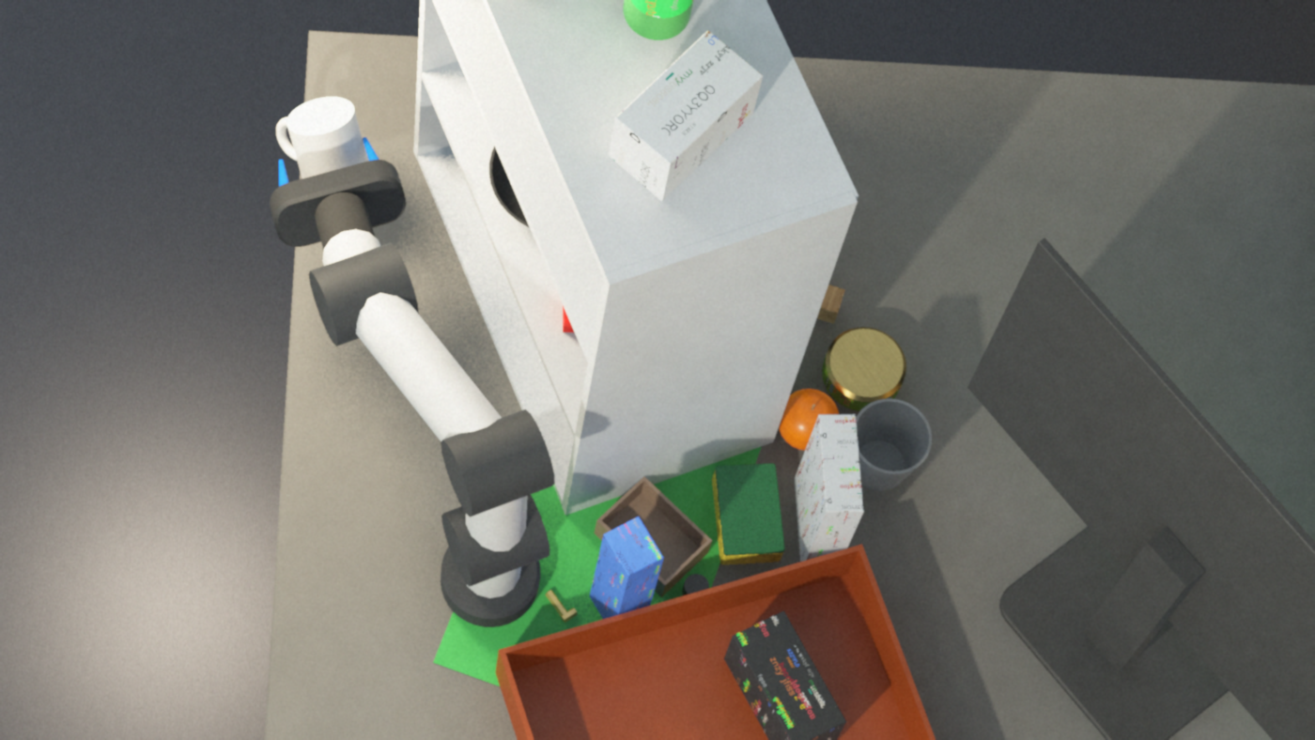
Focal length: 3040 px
Query: So how far away from us is the hex key at x=561, y=608 in this picture? In m, please. Round it.
Result: ~3.1 m
Query: Distance of the tray at x=663, y=529 from the lens? In m, please. Round it.
Result: ~3.1 m
Query: What's the camera depth reading for the monitor at x=1147, y=526? In m, please. Round it.
Result: ~2.9 m
Query: Estimate, in the real 3D scene, the distance from the hex key at x=561, y=608 to the monitor at x=1147, y=526. In m, please. Round it.
Result: ~0.6 m
Query: Along the viewing direction, how far away is the spot at pixel x=279, y=69? In m, please. Round it.
Result: ~4.0 m
Query: Checking: how far is the can at x=863, y=367 from my camera right now? In m, please. Round it.
Result: ~3.2 m
